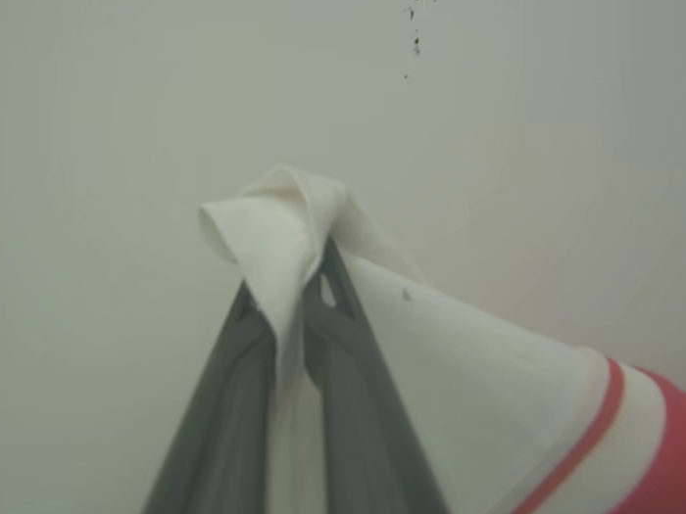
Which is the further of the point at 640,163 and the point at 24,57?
the point at 640,163

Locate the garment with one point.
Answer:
(674, 481)

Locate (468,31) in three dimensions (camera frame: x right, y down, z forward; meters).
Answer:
(0.081, -0.145, 0.299)

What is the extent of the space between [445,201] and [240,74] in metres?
0.149

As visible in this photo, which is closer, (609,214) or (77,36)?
(77,36)

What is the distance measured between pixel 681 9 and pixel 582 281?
0.203 m

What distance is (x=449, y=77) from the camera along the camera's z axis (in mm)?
299

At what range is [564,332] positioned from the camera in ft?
1.064

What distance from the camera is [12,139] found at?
0.264 m

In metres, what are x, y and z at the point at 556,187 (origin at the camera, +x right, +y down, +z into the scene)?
(0.138, -0.045, 0.314)

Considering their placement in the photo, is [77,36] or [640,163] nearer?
[77,36]

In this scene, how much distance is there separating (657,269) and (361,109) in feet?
0.749

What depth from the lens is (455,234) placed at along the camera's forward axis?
306 millimetres

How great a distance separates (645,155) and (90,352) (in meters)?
0.373

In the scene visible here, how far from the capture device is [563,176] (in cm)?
31.4

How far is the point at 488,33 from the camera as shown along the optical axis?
0.301 m

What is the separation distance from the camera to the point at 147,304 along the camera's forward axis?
0.279 metres

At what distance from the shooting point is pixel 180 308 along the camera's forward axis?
0.282 m
